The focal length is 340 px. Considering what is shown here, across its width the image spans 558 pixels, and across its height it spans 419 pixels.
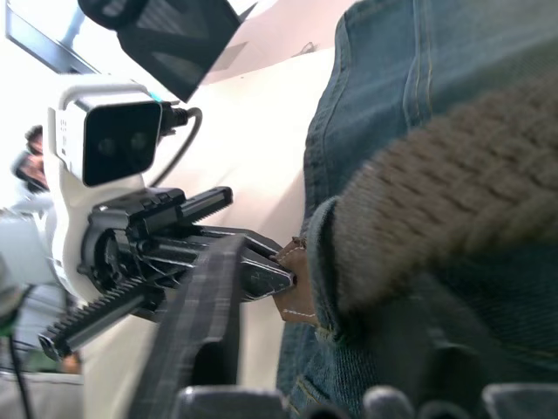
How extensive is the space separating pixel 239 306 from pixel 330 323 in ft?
0.109

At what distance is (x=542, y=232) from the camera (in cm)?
8.3

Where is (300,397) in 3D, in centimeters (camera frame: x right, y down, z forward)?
(0.8, 7.7, 13.9)

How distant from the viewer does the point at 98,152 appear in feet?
0.484

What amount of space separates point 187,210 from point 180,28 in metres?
0.940

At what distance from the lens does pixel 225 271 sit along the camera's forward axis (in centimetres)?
7.7

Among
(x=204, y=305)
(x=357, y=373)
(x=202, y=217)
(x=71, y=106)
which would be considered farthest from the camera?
(x=202, y=217)

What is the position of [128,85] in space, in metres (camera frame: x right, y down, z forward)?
(-0.069, -0.056, 0.155)

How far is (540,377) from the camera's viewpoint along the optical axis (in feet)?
0.315

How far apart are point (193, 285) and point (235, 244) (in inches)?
0.80

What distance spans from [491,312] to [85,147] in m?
0.162

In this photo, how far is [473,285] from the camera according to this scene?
0.356 feet

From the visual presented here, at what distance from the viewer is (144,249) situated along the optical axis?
0.502 feet

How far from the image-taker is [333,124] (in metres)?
0.231

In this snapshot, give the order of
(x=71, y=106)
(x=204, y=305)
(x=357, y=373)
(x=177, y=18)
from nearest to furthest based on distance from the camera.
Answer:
(x=204, y=305) < (x=357, y=373) < (x=71, y=106) < (x=177, y=18)

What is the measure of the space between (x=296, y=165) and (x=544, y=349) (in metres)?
0.185

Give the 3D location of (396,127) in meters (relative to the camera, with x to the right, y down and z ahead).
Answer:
(0.065, -0.044, 0.190)

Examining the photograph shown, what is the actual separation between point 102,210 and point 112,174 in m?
0.018

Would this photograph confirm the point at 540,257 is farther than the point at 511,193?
Yes

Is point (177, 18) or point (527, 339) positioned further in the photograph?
point (177, 18)

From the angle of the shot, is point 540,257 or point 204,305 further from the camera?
point 540,257

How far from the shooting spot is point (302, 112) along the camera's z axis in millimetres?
292

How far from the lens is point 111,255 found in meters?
0.162
